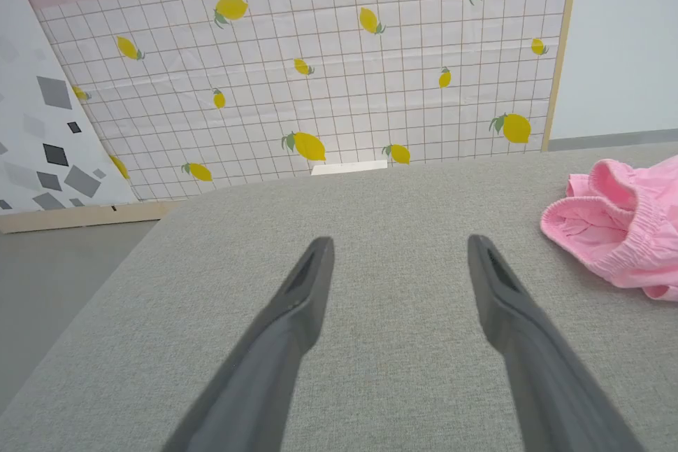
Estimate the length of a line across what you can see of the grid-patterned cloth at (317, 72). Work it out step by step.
Real size ≈ 123.5 cm
Edge pixels: (84, 104), (559, 40)
Size in pixels = √((559 - 84)² + (104 - 40)²) = 479 px
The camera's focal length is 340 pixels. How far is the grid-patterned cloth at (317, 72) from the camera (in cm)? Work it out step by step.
Distance = focal length · real size / size in pixels = 340 · 123.5 / 479 = 87.7 cm
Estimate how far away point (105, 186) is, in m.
1.016
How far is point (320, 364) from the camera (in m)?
0.236
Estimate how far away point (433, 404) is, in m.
0.209
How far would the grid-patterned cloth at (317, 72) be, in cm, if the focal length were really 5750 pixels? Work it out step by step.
Distance = focal length · real size / size in pixels = 5750 · 123.5 / 479 = 1482.5 cm
